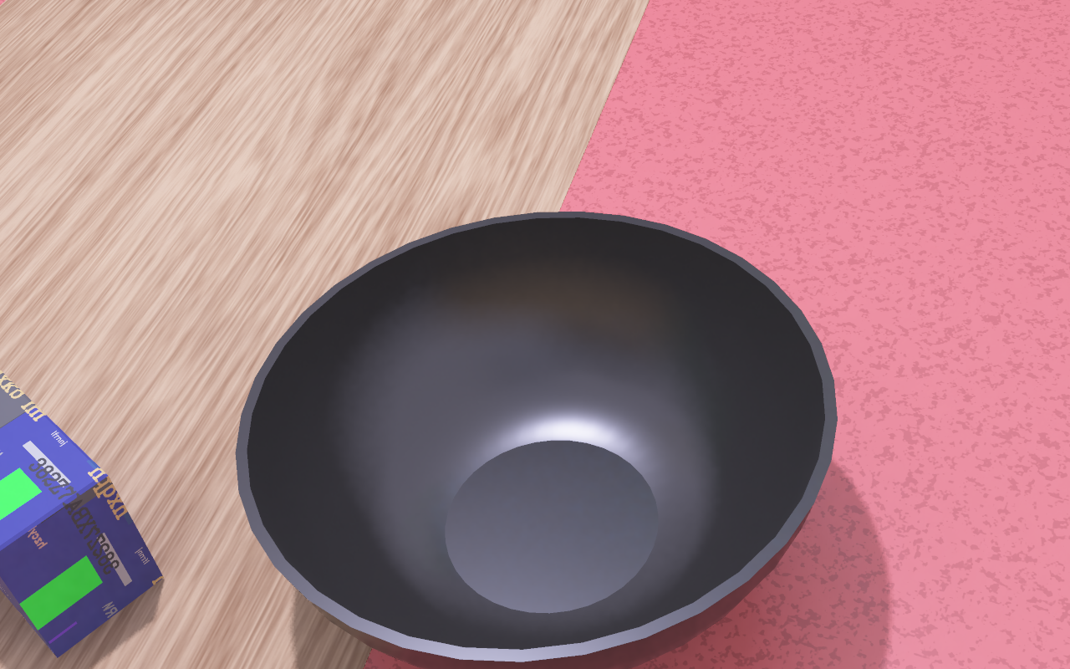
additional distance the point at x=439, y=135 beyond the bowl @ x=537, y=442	0.134 meters
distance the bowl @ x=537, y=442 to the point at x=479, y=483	0.023 meters
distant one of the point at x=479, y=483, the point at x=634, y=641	The point at x=479, y=483
